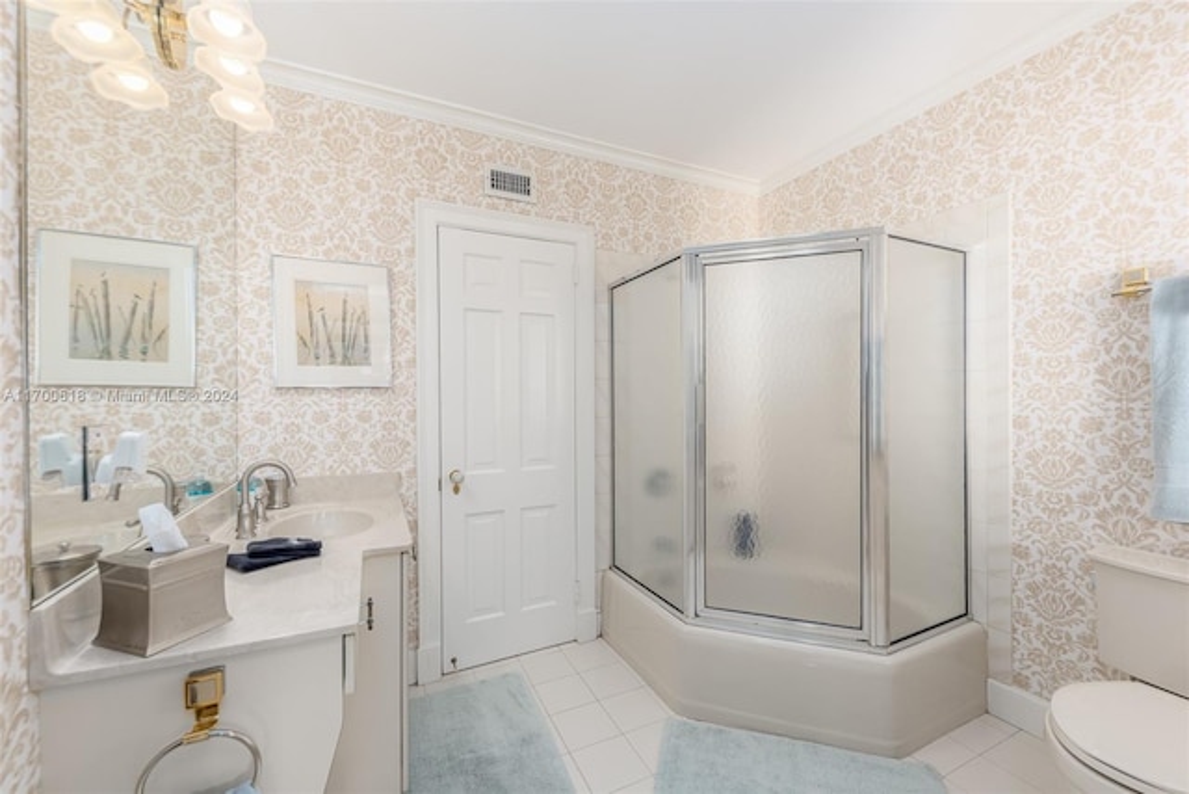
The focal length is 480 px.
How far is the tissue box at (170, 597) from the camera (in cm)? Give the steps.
Opposite edges: (101, 597), (225, 597)
True span ≈ 22.3 cm
Apparent span = 225 - 101 = 124 px
Distance from the camera = focal length * true span / apparent span = 480 * 22.3 / 124 = 86.3 cm
